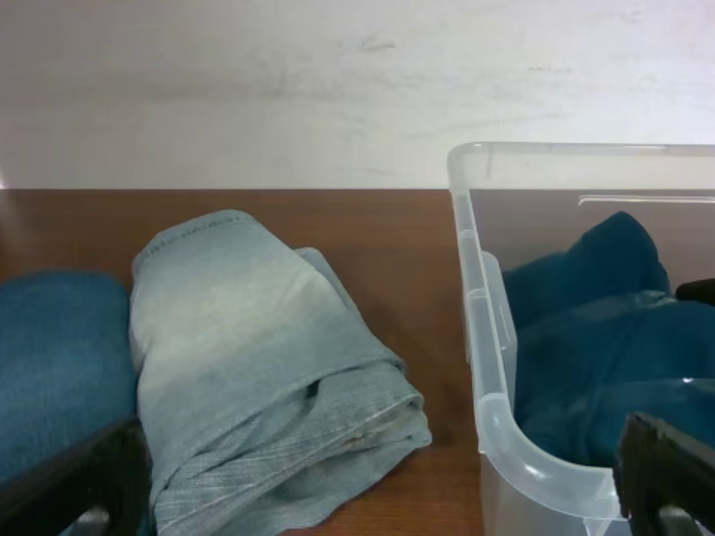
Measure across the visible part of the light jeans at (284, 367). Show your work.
Physical size ≈ 15.0 cm
Edge pixels: (139, 388), (391, 352)
Size in the image = √((391 − 139)² + (388 − 352)²) = 255 px
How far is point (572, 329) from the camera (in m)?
0.274
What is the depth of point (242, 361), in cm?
28.5
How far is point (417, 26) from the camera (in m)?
0.525
